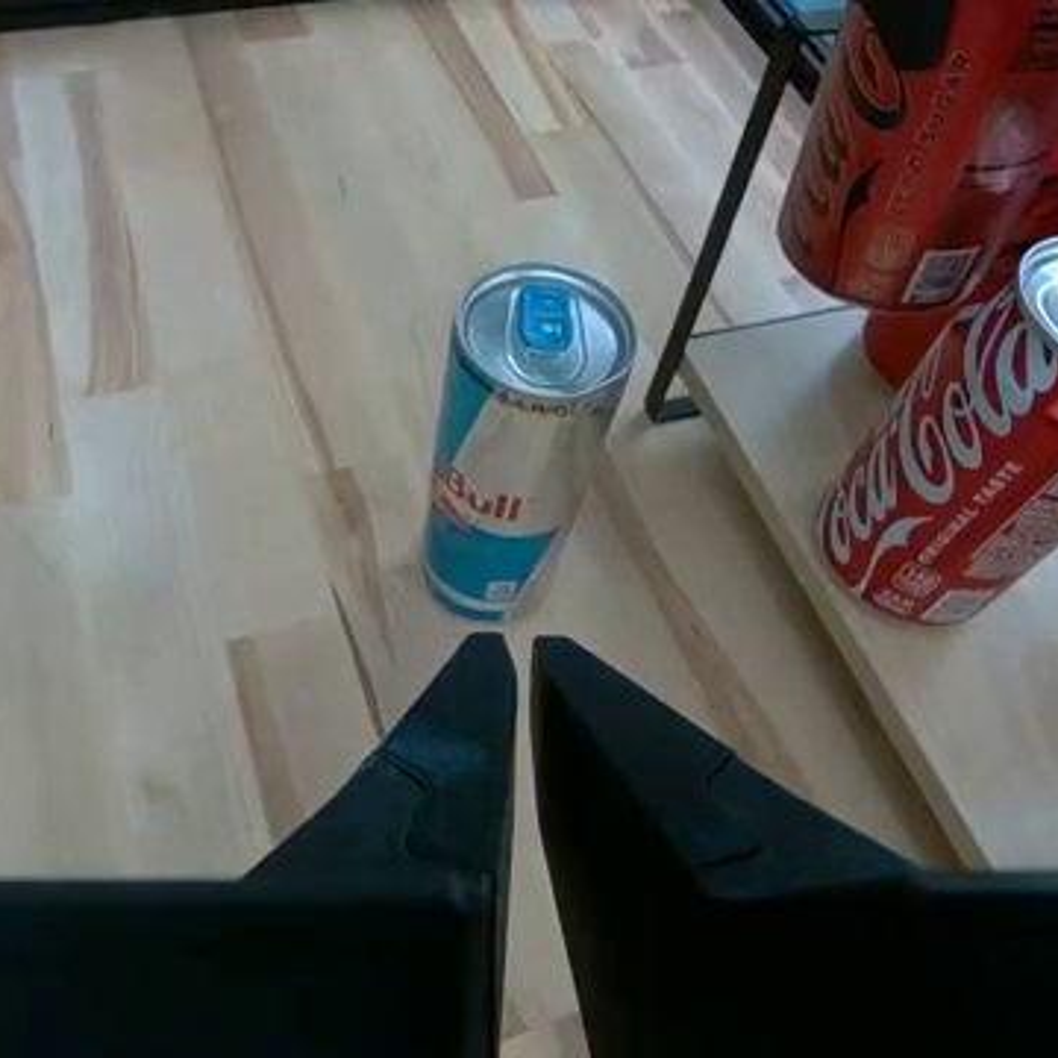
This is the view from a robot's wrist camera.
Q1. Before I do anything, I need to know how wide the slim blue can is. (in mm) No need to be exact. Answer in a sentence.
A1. The span of the slim blue can from edge to edge is 48 millimetres.

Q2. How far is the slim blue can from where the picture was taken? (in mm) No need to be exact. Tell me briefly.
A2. The slim blue can sits 273 millimetres from the camera.

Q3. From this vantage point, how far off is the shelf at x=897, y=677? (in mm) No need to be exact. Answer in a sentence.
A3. From the viewpoint of this photo, the shelf is 318 millimetres away.

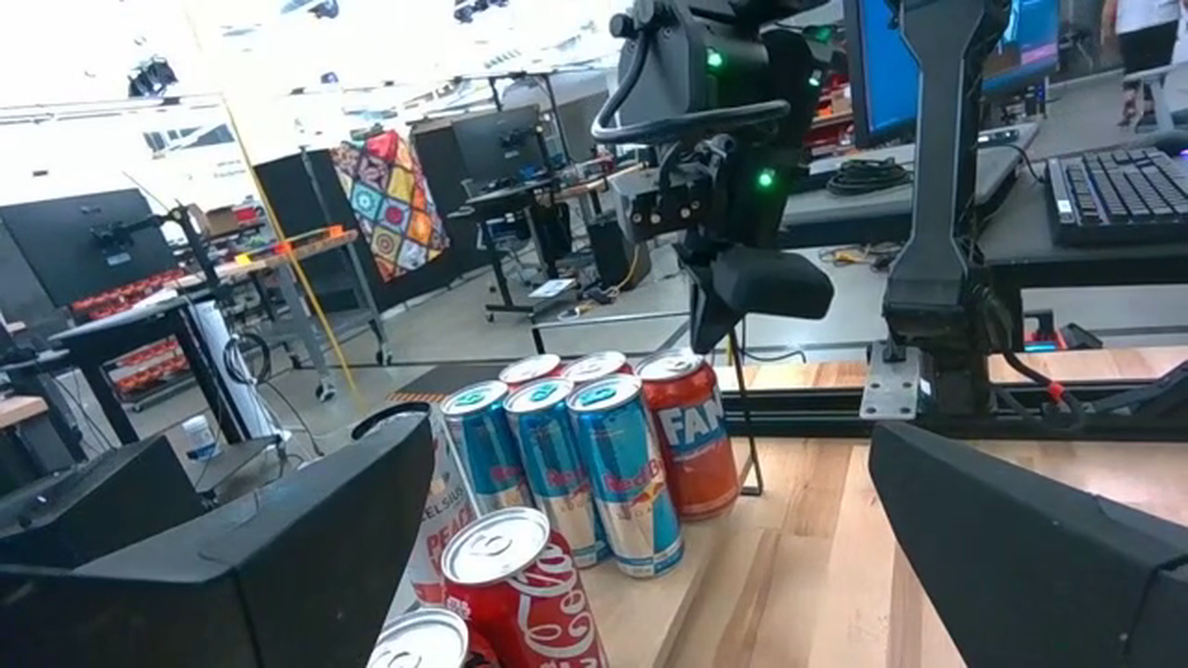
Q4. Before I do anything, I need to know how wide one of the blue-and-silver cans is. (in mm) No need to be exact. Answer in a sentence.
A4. The span of one of the blue-and-silver cans from edge to edge is 50 millimetres.

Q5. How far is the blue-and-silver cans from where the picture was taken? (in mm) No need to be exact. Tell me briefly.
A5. The blue-and-silver cans sit 400 millimetres from the camera.

